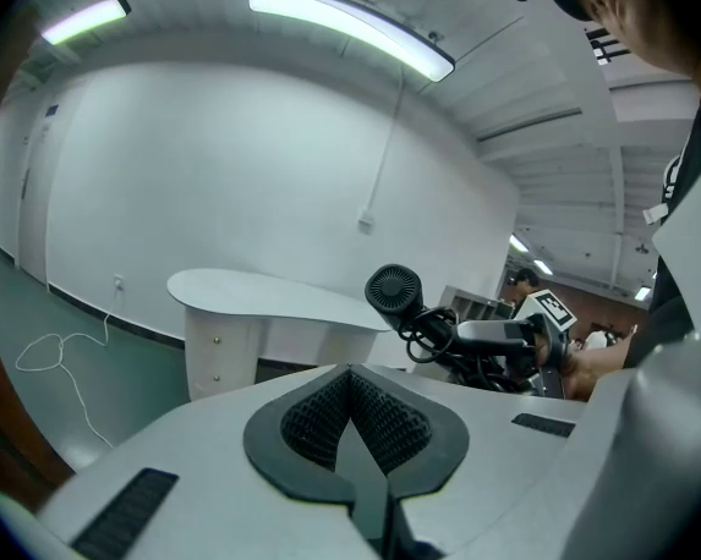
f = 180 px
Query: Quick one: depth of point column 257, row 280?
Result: 104cm
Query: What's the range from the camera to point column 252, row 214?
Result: 107cm
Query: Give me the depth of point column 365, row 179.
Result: 123cm
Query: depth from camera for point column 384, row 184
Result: 128cm
